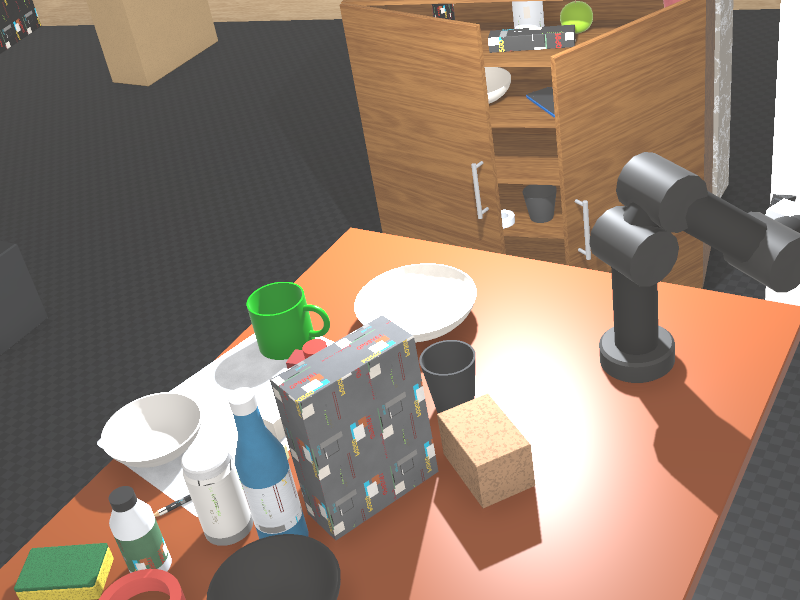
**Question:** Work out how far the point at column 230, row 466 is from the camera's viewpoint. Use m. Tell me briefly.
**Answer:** Around 1.28 m.

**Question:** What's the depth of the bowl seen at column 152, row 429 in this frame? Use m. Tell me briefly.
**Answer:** Estimated at 1.52 m.

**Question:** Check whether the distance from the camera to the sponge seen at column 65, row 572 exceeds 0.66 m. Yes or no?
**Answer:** yes

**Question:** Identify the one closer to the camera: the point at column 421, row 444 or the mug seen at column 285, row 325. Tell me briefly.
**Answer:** Pretty sure it's the point at column 421, row 444.

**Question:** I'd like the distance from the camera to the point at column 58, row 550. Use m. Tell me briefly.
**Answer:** 1.32 m, roughly.

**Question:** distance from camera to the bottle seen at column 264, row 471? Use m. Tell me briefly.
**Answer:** Somewhere near 1.22 m.

